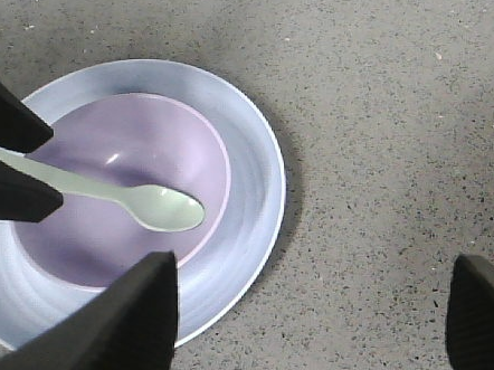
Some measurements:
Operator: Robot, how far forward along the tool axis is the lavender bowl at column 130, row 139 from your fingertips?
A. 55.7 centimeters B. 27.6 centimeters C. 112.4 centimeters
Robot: B
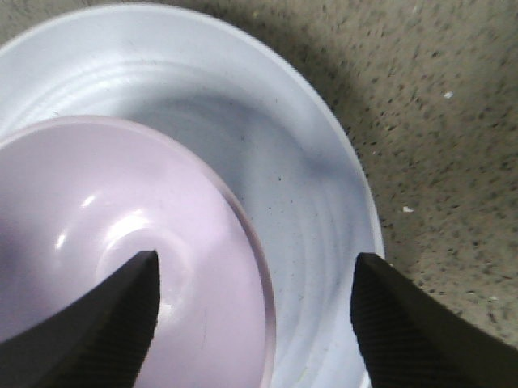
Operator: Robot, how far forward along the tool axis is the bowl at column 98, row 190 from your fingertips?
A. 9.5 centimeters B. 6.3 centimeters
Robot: B
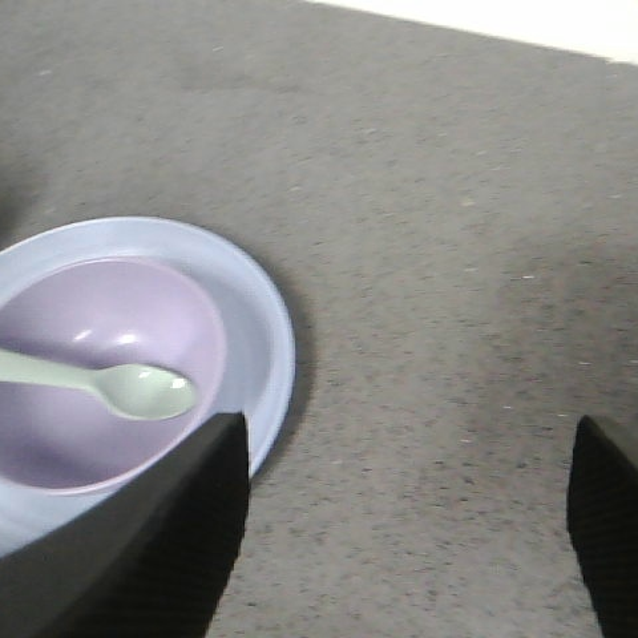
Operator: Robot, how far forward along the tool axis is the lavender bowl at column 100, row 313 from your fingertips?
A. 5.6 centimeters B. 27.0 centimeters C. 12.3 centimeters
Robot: B
